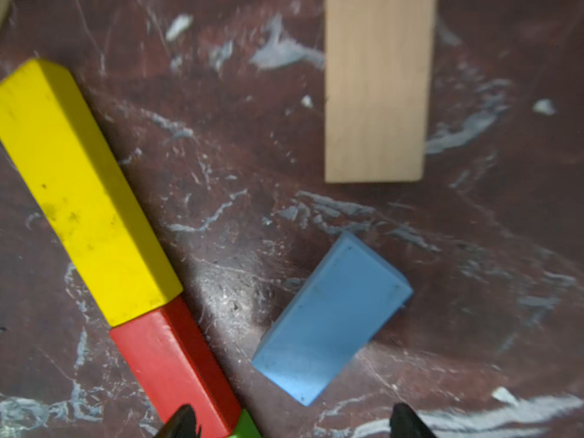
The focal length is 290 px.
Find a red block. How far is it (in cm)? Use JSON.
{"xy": [161, 342], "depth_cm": 11.9}
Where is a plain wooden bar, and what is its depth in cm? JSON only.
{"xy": [380, 30], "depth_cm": 8.2}
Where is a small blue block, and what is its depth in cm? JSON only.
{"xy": [354, 291], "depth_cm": 10.2}
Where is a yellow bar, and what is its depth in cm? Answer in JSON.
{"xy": [37, 111], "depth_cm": 10.2}
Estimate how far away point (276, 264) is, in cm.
12.0
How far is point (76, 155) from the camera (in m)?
0.10
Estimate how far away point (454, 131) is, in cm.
9.8
